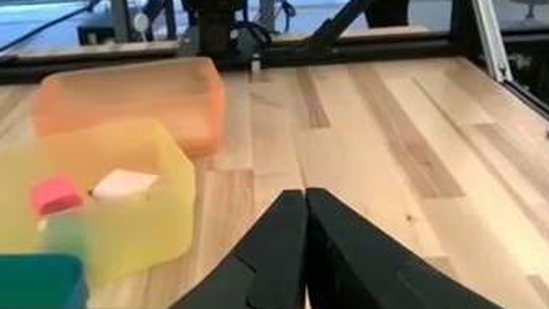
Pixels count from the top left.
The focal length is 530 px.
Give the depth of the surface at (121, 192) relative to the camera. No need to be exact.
43 cm
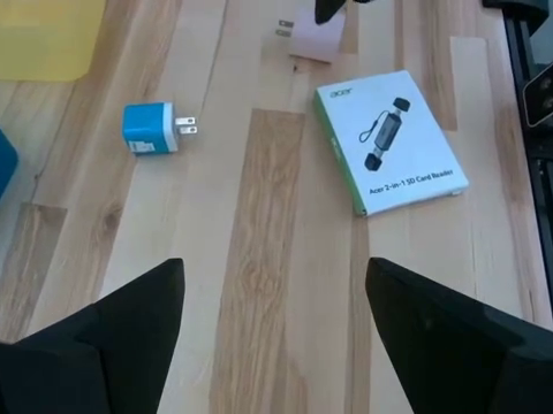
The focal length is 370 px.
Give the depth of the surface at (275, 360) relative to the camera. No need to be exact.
25 cm
